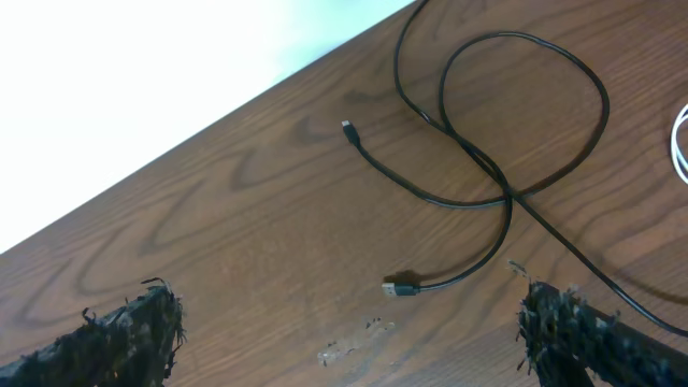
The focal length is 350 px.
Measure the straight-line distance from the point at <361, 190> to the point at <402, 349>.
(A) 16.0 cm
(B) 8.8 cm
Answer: A
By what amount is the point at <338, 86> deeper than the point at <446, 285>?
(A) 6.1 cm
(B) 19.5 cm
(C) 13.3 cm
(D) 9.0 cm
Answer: D
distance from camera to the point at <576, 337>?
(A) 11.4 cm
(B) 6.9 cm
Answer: B
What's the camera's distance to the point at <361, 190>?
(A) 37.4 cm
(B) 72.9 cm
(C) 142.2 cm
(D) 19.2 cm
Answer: A
